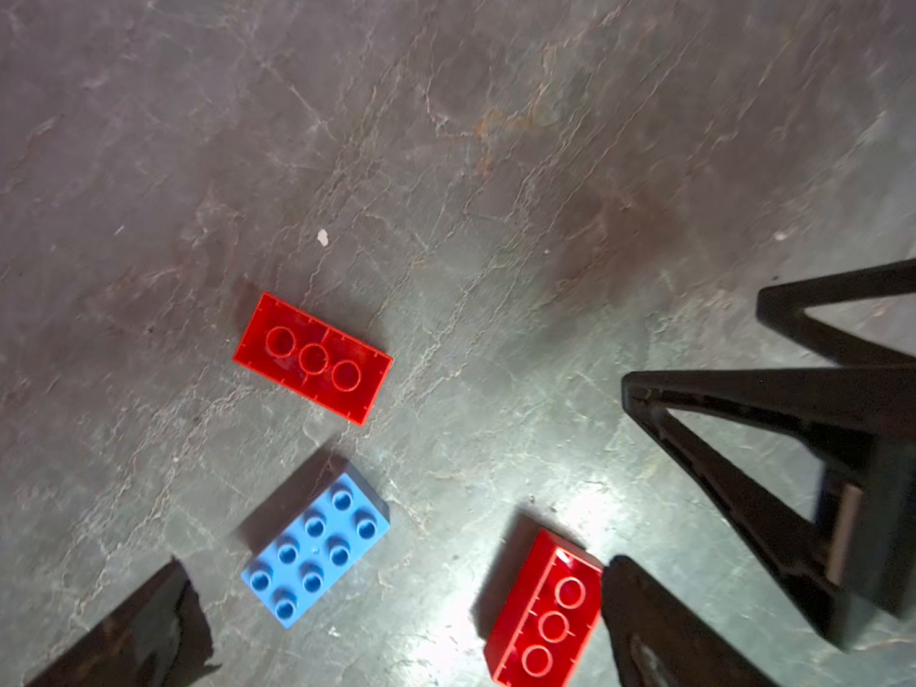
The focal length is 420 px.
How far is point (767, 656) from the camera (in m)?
0.215
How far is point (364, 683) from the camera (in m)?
0.207
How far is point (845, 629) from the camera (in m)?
0.098
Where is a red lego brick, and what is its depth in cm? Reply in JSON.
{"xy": [325, 365], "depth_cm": 18.5}
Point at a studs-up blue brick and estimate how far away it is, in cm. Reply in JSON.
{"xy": [342, 523], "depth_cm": 18.8}
